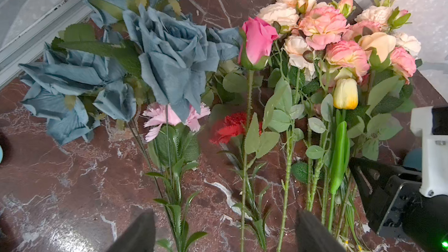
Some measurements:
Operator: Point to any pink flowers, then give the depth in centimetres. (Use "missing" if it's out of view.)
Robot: column 335, row 47, 31.4 cm
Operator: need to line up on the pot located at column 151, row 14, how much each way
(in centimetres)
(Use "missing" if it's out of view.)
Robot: missing
